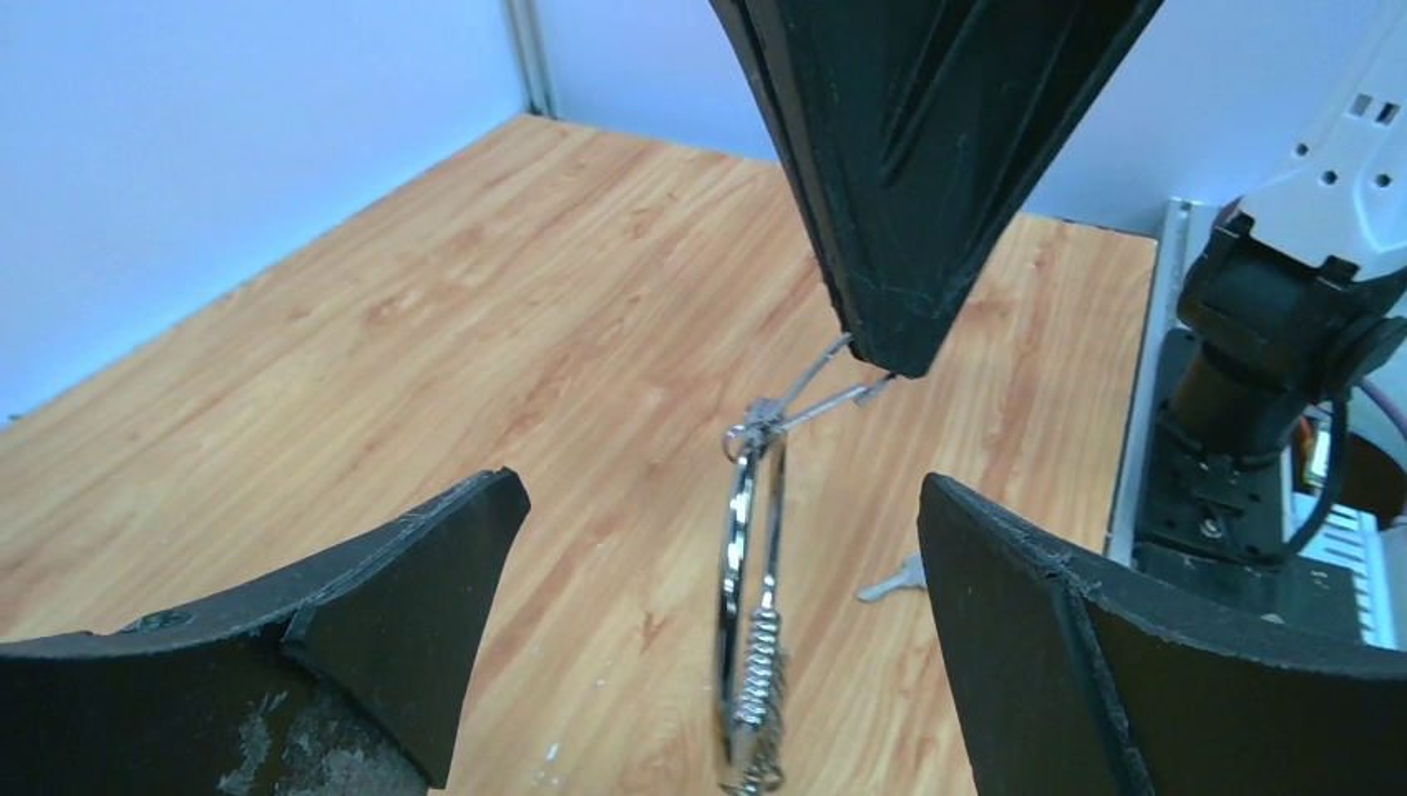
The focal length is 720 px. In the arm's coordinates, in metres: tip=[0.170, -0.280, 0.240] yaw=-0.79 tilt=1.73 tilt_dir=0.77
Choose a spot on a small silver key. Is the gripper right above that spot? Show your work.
Small silver key: at (906, 579)
Going straight down, the gripper lands: below the image
Offset right in the image ≈ 0.089 m
Offset up in the image ≈ 0.125 m
Image right, in the arm's axes = (cos(yaw), sin(yaw)) = (cos(-0.79), sin(-0.79)) = (0.704, -0.710)
Image up, in the arm's axes = (-sin(yaw), cos(yaw)) = (0.710, 0.704)
Move = offset right × image right + offset up × image up = 0.089 × (0.704, -0.710) + 0.125 × (0.710, 0.704) = (0.151, 0.025) m
New position = tip + move = (0.170, -0.280) + (0.151, 0.025) = (0.321, -0.255) m
Length of the move = √(0.151² + 0.025²) = 0.153 m
Lined up (within 0.02 m)? 0.153 ≥ 0.02, so no
